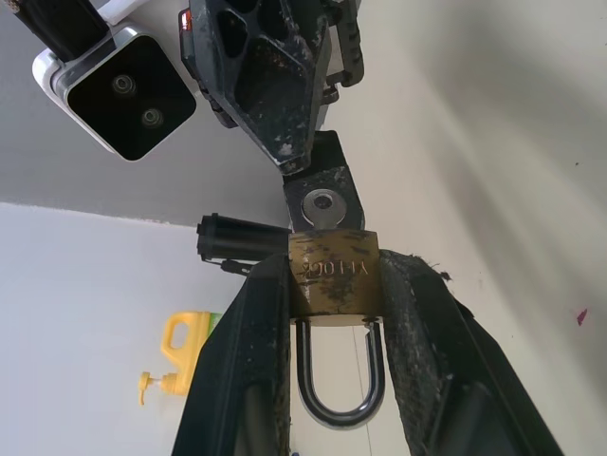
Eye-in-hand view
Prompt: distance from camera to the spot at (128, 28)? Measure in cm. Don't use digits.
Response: Thirteen centimetres.

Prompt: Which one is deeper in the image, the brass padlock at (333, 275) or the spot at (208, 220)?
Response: The spot at (208, 220).

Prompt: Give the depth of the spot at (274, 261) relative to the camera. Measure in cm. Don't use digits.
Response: Nine centimetres.

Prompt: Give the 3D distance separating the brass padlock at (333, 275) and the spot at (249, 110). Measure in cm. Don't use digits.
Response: Four centimetres.

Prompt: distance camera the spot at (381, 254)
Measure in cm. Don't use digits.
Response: Ten centimetres.

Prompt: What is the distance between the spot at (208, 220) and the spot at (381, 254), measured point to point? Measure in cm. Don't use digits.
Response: Fifty-three centimetres.

